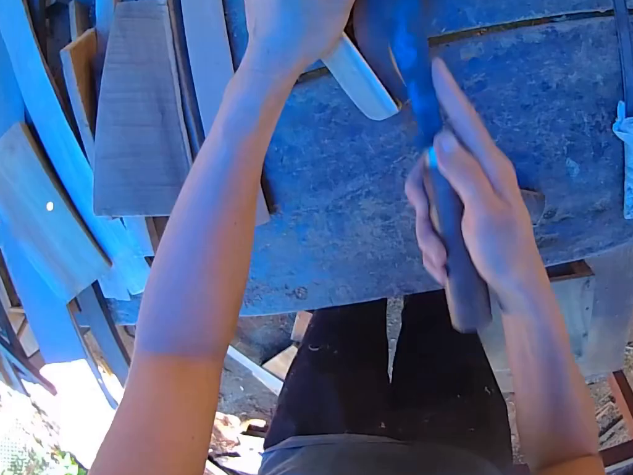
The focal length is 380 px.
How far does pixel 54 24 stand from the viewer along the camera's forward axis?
0.418m

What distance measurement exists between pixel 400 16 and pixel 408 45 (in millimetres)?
23

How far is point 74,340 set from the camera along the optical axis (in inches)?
19.90

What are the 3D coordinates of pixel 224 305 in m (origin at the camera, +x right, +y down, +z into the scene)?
(-0.063, 0.047, 0.252)

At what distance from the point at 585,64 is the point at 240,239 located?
14.60 inches

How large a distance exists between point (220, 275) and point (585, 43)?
1.322 ft

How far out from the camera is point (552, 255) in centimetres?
37.6

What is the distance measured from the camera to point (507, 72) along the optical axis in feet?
1.037

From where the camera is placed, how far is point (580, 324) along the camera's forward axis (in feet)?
1.863

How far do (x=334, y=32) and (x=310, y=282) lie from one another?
0.316 metres

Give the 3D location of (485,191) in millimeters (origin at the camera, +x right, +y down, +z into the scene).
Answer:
(102, -27, 213)

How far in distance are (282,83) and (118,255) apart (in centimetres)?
40.2

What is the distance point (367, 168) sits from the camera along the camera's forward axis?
15.58 inches

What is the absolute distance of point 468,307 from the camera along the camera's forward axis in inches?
10.10

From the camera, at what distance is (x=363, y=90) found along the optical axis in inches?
9.31

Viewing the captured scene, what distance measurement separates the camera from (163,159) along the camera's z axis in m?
0.368

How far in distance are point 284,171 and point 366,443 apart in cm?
32.8

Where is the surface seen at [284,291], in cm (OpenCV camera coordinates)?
(-4.2, 6.9, 48.2)
